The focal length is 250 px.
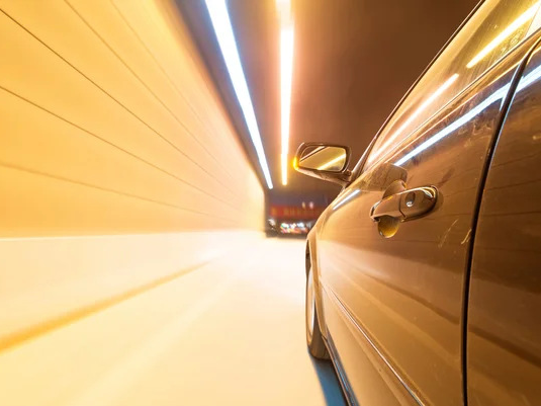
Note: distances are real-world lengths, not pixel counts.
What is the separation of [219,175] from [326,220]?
4.12m

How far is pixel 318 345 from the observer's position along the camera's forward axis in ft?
5.36

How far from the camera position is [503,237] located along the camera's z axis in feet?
1.11

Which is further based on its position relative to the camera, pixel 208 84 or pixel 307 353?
pixel 208 84

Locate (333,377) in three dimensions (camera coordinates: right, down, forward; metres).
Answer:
(0.37, 1.03, 1.52)

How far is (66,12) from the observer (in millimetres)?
1497

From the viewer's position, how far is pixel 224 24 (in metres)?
3.48

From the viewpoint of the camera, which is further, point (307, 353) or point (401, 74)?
point (401, 74)

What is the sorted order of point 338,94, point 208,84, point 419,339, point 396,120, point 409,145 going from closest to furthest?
point 419,339
point 409,145
point 396,120
point 208,84
point 338,94

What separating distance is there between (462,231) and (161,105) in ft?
9.90

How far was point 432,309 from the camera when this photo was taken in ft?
1.45

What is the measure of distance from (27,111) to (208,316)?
1.99m

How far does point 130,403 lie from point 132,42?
2.69 m

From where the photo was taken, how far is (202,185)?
14.0 ft

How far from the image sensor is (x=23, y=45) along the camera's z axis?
1.25 metres

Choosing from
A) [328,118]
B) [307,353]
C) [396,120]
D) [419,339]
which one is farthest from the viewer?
[328,118]

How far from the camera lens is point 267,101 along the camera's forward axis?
5583 millimetres

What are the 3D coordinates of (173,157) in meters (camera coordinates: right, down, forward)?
(-1.21, -0.56, 3.08)

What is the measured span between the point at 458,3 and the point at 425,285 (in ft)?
13.9

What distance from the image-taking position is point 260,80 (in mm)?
4734

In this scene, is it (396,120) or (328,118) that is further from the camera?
(328,118)

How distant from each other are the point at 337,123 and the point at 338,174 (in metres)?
5.86

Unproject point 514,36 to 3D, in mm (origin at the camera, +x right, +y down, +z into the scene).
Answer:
(511, -349, 552)
